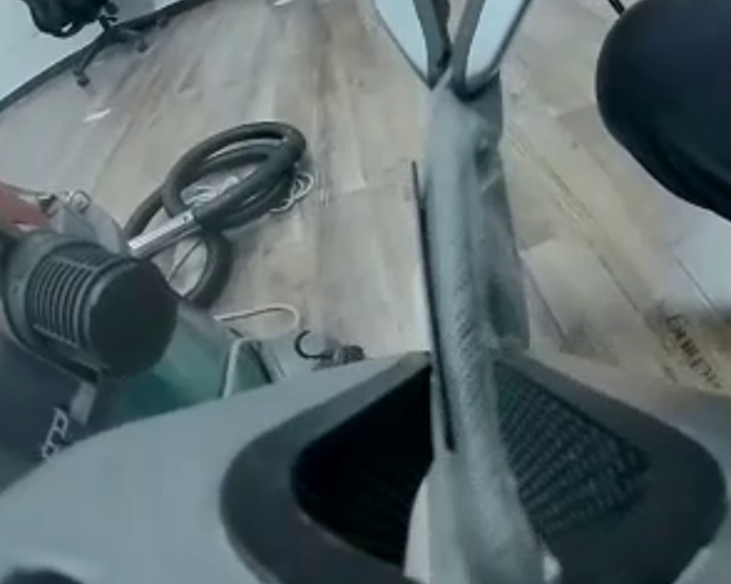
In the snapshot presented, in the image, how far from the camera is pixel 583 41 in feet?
2.341

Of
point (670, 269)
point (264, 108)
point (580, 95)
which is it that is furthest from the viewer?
point (264, 108)

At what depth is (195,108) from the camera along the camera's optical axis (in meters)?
1.081

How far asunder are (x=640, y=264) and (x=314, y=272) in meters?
0.496

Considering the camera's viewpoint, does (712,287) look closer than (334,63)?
Yes

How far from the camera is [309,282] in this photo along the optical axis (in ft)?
2.026

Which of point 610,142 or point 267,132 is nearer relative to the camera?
point 610,142

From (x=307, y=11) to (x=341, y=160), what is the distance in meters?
1.108

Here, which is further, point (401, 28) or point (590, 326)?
point (590, 326)

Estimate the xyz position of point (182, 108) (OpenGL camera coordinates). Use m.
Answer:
(-0.626, 0.556, -1.115)

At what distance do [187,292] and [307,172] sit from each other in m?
0.316

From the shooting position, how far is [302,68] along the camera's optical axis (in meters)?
1.019

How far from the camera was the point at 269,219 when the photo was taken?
709 millimetres

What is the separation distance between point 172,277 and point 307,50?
33.55 inches

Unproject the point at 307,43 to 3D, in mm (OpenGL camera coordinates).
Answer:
(-239, 828, -1117)

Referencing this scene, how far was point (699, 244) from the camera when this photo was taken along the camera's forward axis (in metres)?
0.422

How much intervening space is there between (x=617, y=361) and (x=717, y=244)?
252 mm

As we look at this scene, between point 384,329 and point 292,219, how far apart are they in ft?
0.936

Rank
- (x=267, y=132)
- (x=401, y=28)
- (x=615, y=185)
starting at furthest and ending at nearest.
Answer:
(x=267, y=132) → (x=615, y=185) → (x=401, y=28)

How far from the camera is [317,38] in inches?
44.03

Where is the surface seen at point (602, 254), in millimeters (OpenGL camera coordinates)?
(336, 37, -474)

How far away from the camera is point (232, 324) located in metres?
0.623

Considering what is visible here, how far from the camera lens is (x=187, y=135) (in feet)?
3.276
